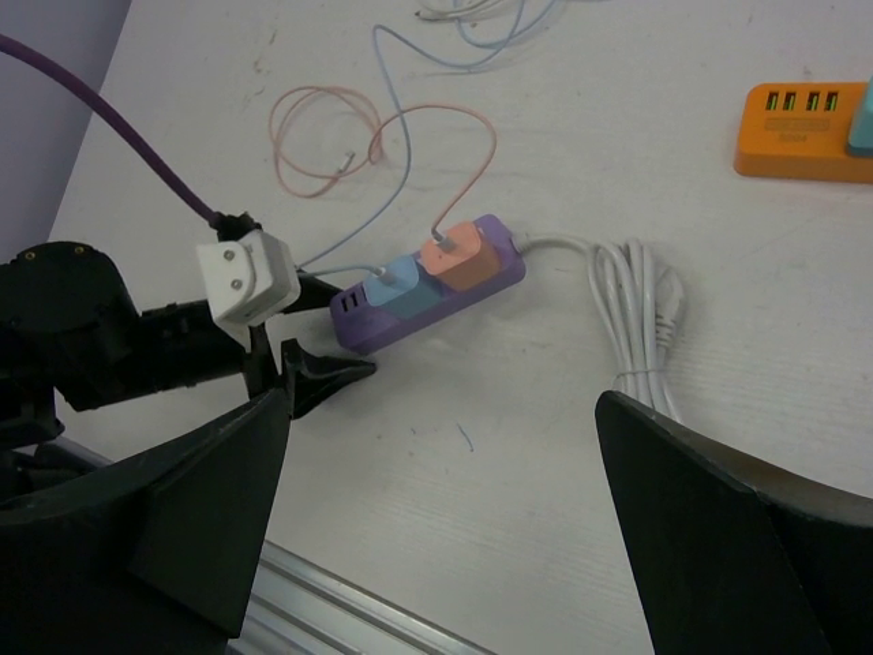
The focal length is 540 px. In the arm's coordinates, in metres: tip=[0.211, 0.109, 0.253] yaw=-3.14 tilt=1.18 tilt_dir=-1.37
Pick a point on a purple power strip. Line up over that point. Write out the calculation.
Purple power strip: pixel (364, 328)
Going straight down, the gripper lands at: (601, 445)
Error right in the image ≈ -0.172 m
Error up in the image ≈ 0.095 m
Image right, in the arm's axes = (cos(yaw), sin(yaw)) = (cos(-3.14), sin(-3.14)) = (-1.000, -0.002)
Image up, in the arm's axes = (-sin(yaw), cos(yaw)) = (0.002, -1.000)
Move = error right · image right + error up · image up = -0.172 · (-1.000, -0.002) + 0.095 · (0.002, -1.000) = (0.172, -0.095) m
Target = tip + move = (0.211, 0.109) + (0.172, -0.095) = (0.383, 0.014) m
Length of the move = √(0.172² + (-0.095)²) = 0.196 m
Lined up already (within 0.02 m)? 0.196 ≥ 0.02, so no
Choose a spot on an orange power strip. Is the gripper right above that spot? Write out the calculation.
Orange power strip: pixel (795, 126)
Going straight down, the gripper lands at: (601, 445)
Error right in the image ≈ 0.135 m
Error up in the image ≈ 0.185 m
Image right, in the arm's axes = (cos(yaw), sin(yaw)) = (cos(-3.14), sin(-3.14)) = (-1.000, -0.002)
Image up, in the arm's axes = (-sin(yaw), cos(yaw)) = (0.002, -1.000)
Move = error right · image right + error up · image up = 0.135 · (-1.000, -0.002) + 0.185 · (0.002, -1.000) = (-0.135, -0.185) m
Target = tip + move = (0.211, 0.109) + (-0.135, -0.185) = (0.076, -0.076) m
Length of the move = √((-0.135)² + (-0.185)²) = 0.229 m
Lined up (within 0.02 m)? 0.229 ≥ 0.02, so no
